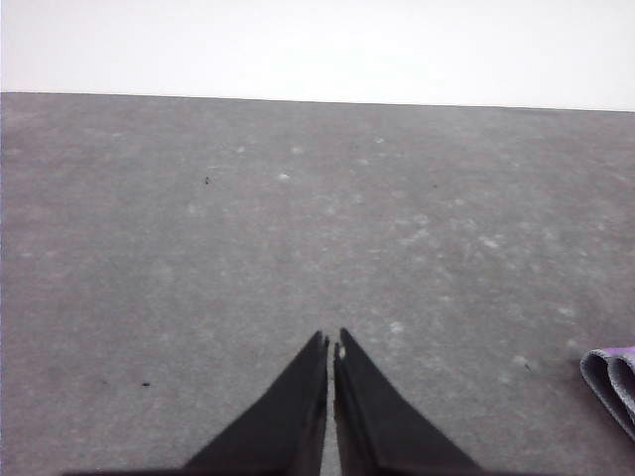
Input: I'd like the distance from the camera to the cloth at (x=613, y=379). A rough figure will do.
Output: Approximately 24 centimeters.
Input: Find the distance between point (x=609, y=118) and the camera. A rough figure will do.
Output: It's about 74 centimeters away.
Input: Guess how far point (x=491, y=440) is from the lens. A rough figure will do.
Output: That's 23 centimeters.
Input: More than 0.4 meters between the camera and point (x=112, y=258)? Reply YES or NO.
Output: NO
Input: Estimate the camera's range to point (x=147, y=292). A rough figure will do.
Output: Close to 31 centimeters.
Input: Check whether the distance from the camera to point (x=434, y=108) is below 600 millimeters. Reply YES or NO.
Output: NO
